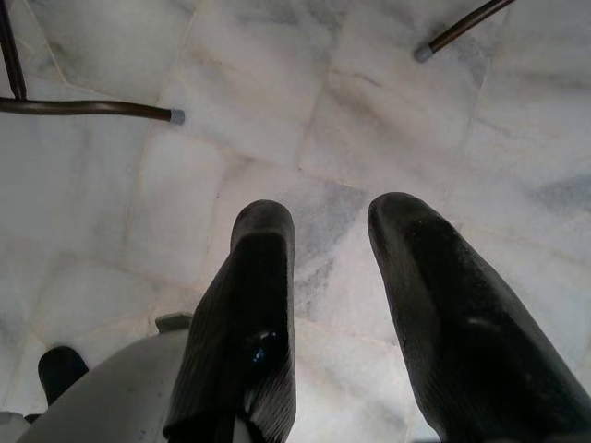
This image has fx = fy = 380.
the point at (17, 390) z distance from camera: 0.624 m
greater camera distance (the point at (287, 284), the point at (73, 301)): the point at (73, 301)
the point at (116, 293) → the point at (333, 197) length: 0.413 m
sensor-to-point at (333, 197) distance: 0.666 m
